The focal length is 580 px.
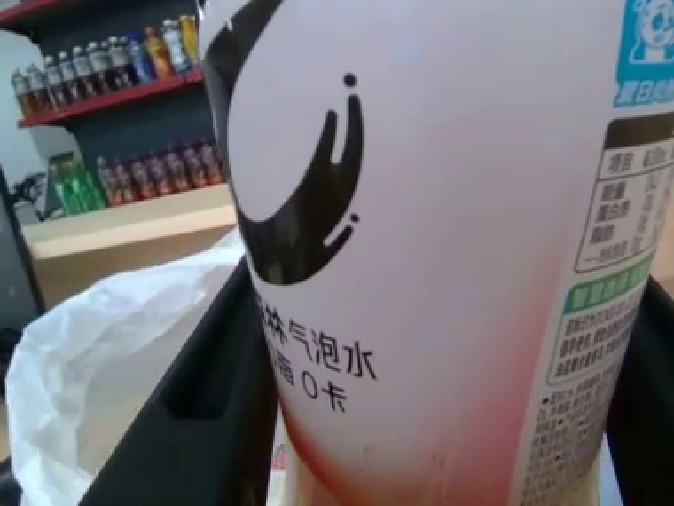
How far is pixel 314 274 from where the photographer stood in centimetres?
7.2

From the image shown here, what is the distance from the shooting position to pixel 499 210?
0.200 feet

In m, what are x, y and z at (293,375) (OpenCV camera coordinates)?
(-0.006, 0.018, 0.084)

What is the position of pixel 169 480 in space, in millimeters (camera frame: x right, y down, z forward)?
(-20, 28, 72)

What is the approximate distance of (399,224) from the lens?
0.064 m

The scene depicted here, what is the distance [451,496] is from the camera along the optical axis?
8.1 cm

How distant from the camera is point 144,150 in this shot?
90.96 inches

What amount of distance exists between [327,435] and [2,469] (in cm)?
54.1

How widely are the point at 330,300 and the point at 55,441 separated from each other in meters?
0.451

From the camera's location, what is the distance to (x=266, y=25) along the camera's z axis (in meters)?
0.063

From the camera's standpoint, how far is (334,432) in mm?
83

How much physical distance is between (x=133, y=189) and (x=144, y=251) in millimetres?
1572

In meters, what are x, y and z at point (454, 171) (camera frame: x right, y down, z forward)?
(0.012, -0.008, 0.059)

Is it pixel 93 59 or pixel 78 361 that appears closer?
pixel 78 361

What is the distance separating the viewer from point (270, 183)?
7.0 centimetres

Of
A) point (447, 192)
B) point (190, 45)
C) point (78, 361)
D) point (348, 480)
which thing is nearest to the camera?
point (447, 192)

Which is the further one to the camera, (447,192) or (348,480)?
(348,480)

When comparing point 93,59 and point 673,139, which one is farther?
point 93,59

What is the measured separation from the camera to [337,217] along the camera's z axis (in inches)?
2.61

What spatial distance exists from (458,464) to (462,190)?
0.040m

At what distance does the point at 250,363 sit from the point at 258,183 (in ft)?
0.105

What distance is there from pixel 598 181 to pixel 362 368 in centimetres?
3.6

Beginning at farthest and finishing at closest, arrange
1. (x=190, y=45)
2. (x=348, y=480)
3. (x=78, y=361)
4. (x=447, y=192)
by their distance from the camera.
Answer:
(x=190, y=45), (x=78, y=361), (x=348, y=480), (x=447, y=192)
